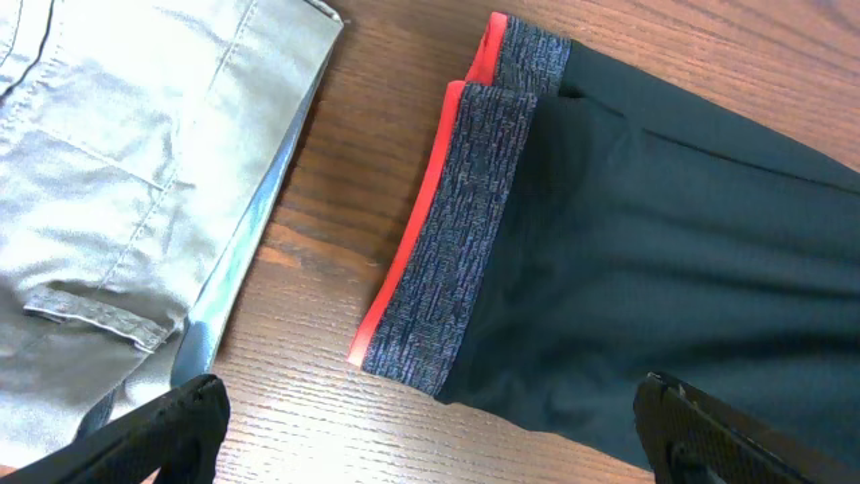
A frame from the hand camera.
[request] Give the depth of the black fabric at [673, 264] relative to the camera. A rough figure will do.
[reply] 24 cm.
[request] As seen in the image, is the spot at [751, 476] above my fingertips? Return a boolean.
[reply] False.
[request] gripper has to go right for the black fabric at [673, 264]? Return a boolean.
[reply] True
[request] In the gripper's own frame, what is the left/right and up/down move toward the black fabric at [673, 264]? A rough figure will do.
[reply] Right by 13 cm, down by 5 cm.
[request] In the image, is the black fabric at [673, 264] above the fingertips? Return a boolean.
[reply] True.
